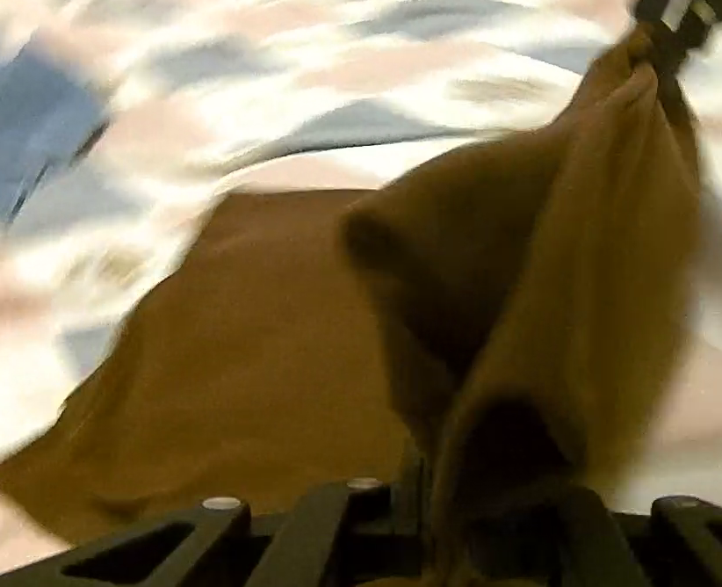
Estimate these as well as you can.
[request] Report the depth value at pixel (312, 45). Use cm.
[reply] About 65.3 cm.
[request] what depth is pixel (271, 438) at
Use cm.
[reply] About 26.8 cm.
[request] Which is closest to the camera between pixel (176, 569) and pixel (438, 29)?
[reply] Pixel (176, 569).
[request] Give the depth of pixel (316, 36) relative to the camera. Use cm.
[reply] About 66.9 cm.
